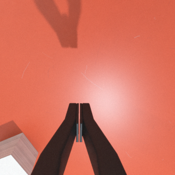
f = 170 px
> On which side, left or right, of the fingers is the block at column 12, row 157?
left
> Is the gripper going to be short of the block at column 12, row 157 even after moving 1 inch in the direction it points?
yes
